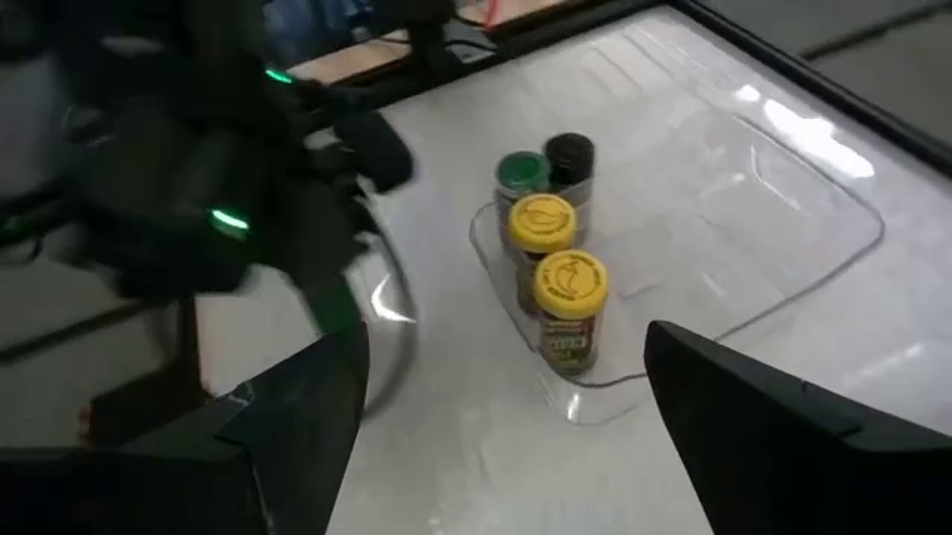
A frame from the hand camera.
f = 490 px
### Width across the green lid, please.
Somewhere near 1.7 in.

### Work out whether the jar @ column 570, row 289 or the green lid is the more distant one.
the green lid

